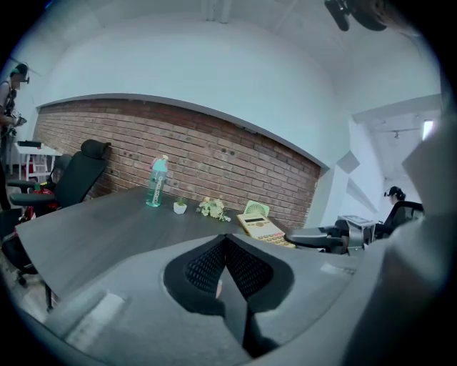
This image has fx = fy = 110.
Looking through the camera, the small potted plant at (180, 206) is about 533 millimeters away.
